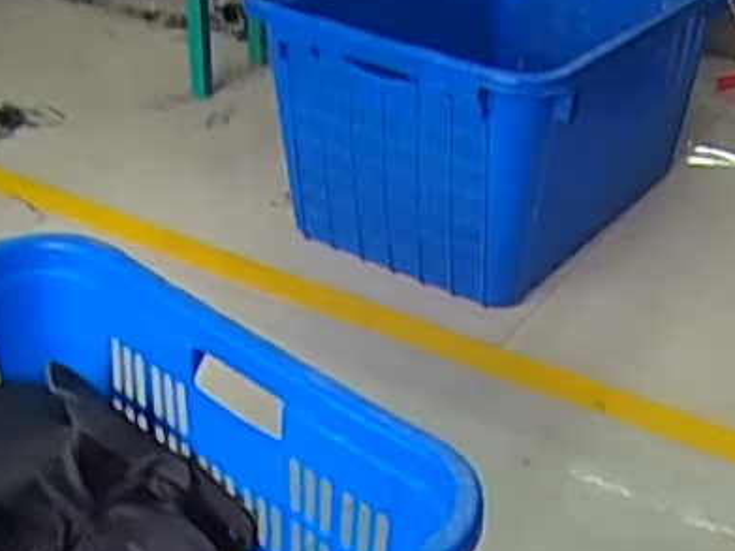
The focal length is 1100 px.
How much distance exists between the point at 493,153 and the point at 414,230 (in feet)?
0.576

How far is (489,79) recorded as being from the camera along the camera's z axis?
1384 millimetres

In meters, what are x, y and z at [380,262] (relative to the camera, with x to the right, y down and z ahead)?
(0.022, -0.020, 1.711)

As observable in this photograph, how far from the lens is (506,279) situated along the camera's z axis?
1701mm

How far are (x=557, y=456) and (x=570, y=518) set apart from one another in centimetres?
9.5

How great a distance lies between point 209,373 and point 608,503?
0.564 m

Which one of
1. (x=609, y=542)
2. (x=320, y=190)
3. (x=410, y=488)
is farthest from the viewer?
(x=320, y=190)

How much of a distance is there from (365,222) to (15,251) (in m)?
0.766

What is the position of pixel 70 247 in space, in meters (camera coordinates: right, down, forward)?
(-0.250, -0.025, 0.985)

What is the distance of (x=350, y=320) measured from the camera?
5.125 feet

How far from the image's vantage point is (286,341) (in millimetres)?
1576

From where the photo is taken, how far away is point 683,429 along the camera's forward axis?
4.434ft

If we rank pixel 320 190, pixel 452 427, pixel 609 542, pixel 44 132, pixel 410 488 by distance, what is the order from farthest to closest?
pixel 44 132 > pixel 320 190 > pixel 452 427 > pixel 609 542 > pixel 410 488

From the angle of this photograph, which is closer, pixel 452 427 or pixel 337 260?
pixel 452 427

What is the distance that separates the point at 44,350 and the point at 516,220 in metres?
0.805

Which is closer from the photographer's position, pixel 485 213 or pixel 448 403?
pixel 448 403

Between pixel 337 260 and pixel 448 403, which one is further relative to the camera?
pixel 337 260

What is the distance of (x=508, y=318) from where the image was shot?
1556 mm

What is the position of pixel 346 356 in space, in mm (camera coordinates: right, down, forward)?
(-26, 109, 1504)

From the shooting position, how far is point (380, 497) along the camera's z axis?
78.4 centimetres

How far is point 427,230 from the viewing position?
159.4 centimetres

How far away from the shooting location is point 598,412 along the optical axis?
1.366 meters

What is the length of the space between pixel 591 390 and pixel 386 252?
1.377 feet
